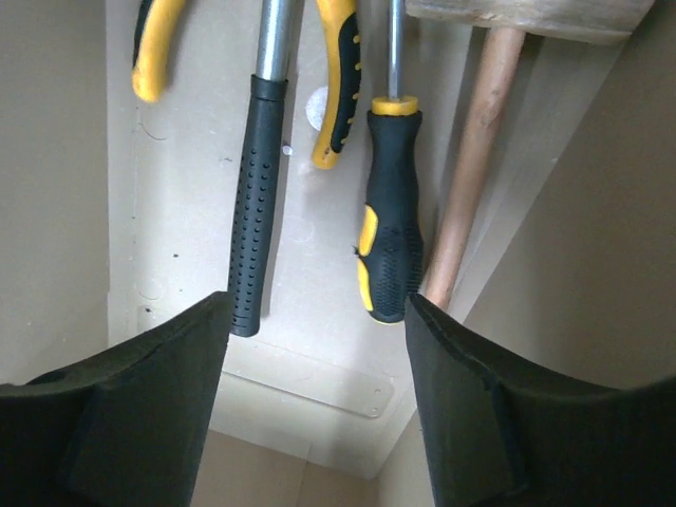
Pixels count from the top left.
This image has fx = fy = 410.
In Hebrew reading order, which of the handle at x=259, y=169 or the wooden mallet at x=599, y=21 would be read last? The handle.
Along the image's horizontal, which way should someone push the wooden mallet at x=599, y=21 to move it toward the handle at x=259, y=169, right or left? Left.
